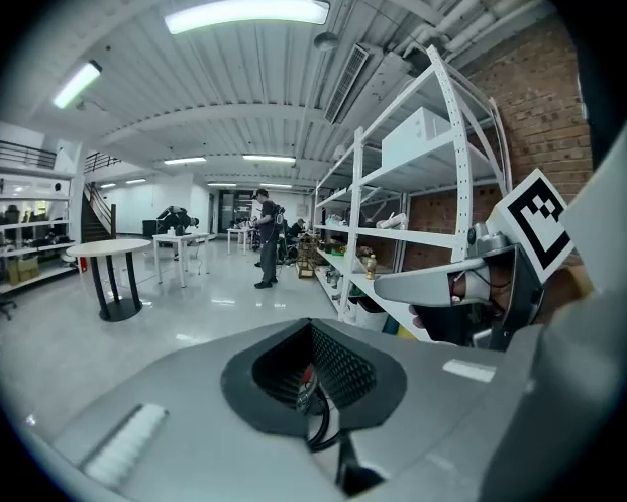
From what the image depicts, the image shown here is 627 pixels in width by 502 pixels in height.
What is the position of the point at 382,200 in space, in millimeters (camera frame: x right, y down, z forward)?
(881, -643, 1811)

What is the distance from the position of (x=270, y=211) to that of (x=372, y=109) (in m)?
2.00

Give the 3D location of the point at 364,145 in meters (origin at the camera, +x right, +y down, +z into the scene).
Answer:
(0.510, -1.027, 1.280)

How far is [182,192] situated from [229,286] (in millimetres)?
4493

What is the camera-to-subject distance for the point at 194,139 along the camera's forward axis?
241.0 cm

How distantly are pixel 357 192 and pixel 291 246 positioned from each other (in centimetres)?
304.9

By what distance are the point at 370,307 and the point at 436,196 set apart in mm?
1107

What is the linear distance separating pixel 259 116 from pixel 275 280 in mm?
2661

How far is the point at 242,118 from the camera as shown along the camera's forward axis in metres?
2.05

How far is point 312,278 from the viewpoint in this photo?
2.94 meters

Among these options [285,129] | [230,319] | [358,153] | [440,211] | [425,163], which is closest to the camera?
[425,163]

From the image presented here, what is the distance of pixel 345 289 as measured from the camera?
1402 mm

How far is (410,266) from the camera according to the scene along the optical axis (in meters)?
1.41

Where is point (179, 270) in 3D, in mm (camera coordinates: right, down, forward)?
(-2633, 397, 2414)

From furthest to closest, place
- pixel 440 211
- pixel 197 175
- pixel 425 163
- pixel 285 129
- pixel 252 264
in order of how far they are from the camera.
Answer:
pixel 197 175
pixel 252 264
pixel 285 129
pixel 440 211
pixel 425 163

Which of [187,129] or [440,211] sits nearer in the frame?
[440,211]

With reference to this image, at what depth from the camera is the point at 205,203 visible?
466.1 cm

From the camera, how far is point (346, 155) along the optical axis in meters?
1.47

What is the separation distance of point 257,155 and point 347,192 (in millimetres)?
2665

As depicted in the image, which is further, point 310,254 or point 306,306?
point 310,254

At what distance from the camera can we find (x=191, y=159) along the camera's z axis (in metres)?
2.60

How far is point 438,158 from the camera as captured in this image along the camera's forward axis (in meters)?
0.58

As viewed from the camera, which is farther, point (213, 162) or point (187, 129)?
point (213, 162)
